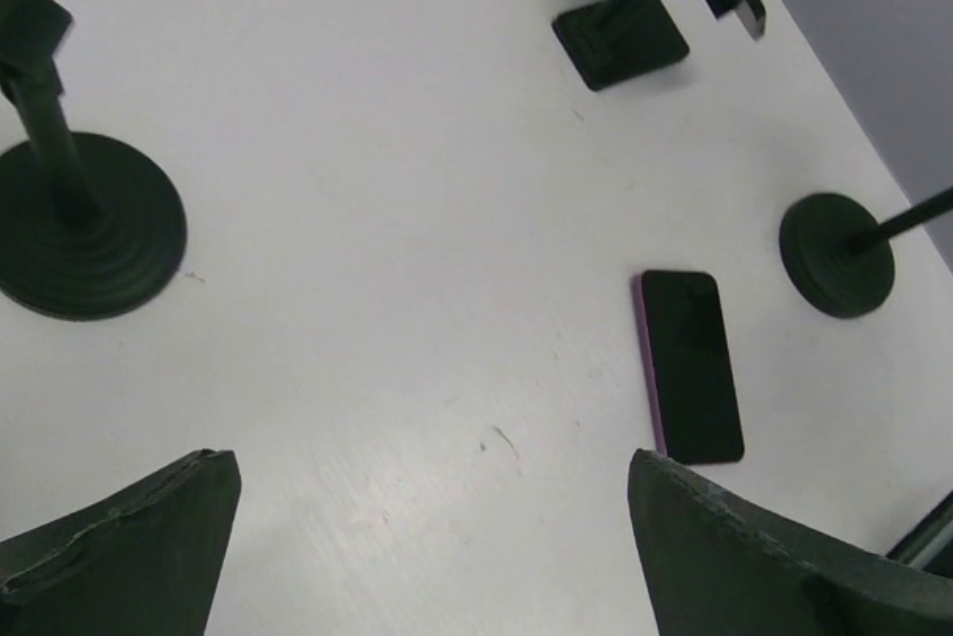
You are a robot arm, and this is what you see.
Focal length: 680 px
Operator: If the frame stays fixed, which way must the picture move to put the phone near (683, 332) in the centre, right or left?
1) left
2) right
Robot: 1
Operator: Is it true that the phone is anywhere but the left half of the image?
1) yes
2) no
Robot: 1
